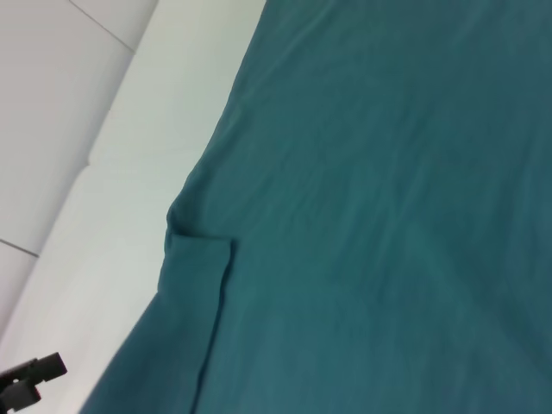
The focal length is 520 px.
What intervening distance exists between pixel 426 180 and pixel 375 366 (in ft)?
0.44

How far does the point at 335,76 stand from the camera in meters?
0.50

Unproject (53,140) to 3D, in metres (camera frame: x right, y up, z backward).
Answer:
(-0.355, 0.107, -0.820)

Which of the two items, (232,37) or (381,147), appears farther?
(232,37)

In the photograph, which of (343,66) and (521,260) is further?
(343,66)

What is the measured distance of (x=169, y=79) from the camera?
0.76 metres

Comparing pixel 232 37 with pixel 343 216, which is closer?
pixel 343 216

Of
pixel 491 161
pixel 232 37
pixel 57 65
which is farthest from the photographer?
pixel 57 65

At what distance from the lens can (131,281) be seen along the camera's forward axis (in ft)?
1.91

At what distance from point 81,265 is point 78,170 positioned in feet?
0.73

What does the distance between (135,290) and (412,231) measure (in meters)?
0.33

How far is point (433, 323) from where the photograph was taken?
0.33 m

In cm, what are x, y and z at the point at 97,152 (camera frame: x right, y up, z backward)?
(-28.7, 8.8, -81.8)

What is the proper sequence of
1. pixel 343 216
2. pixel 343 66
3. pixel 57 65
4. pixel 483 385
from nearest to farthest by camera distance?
pixel 483 385, pixel 343 216, pixel 343 66, pixel 57 65

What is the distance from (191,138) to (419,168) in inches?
13.18

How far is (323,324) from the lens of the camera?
0.38 m

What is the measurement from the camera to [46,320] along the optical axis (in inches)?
26.81

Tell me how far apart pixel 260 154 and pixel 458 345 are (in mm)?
284

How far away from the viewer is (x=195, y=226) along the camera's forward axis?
0.54 metres

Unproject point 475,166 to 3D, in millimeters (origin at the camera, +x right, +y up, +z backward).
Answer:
(131, 28, -355)

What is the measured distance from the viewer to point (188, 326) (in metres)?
0.48

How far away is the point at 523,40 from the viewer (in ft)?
1.24

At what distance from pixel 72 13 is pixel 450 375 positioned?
79.2cm
